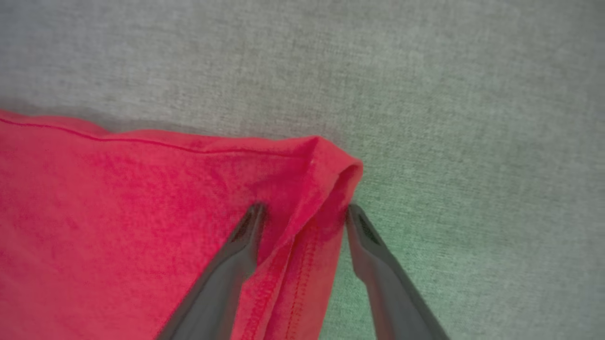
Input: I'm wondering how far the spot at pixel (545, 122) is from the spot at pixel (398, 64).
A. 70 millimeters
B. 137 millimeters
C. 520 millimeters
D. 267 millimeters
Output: A
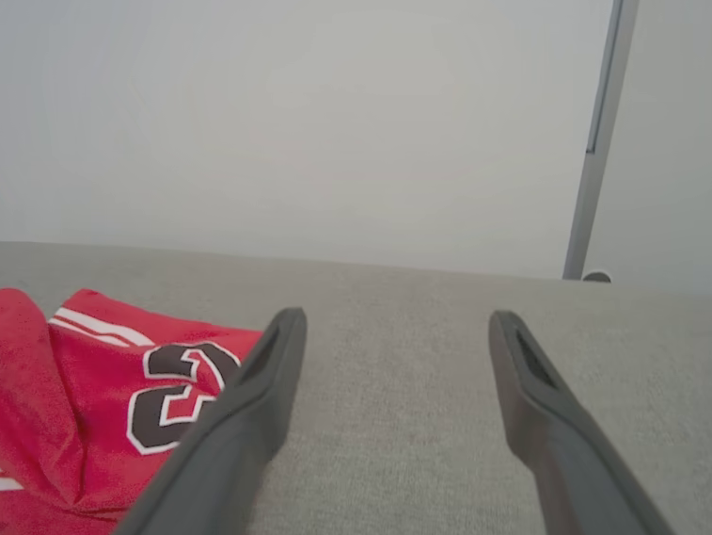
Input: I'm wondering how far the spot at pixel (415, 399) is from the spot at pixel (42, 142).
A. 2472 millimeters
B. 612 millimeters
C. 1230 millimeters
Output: B
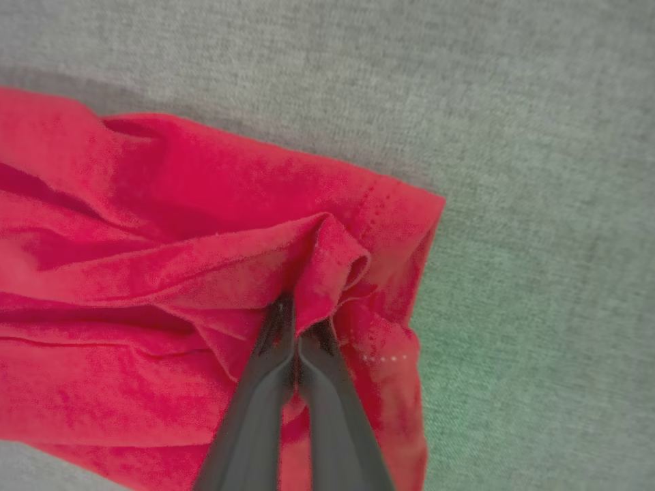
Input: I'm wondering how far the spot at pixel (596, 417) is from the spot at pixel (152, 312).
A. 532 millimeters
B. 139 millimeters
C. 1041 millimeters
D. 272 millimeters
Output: B
